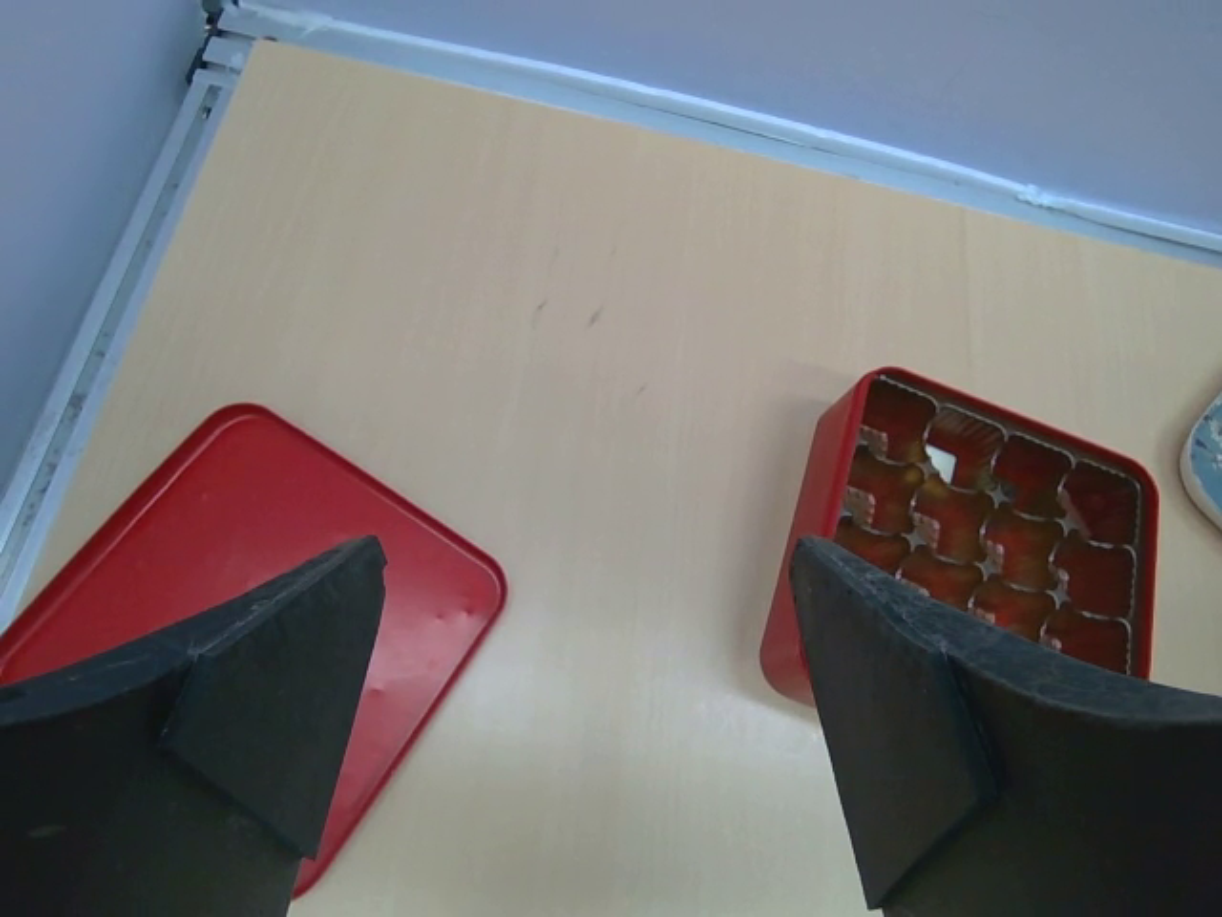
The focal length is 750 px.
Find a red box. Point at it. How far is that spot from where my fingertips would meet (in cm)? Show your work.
Where the fingertips would meet: at (587, 550), depth: about 14.9 cm
Red box: at (1016, 520), depth: about 43.2 cm
Ahead = object depth - fingertip depth = 43.2 - 14.9 = 28.3 cm
Right of the fingertips: about 23.8 cm
Down from the fingertips: about 1.4 cm
Distance = sqrt(ahead^2 + right^2 + down^2) = sqrt(28.3^2 + 23.8^2 + 1.4^2) = 37.0 cm
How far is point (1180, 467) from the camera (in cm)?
48.6
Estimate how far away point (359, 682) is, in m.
0.14
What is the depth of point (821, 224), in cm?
51.0
